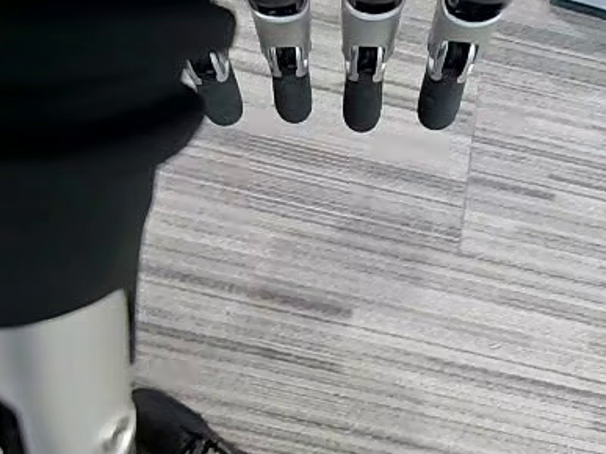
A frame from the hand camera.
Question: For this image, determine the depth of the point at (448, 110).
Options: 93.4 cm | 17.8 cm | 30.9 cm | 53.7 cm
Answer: 17.8 cm

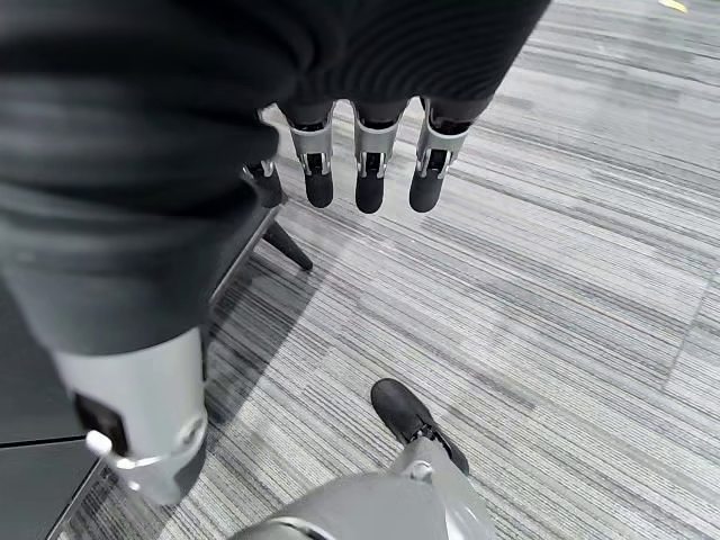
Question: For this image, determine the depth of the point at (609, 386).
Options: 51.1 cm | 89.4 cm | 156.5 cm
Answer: 51.1 cm

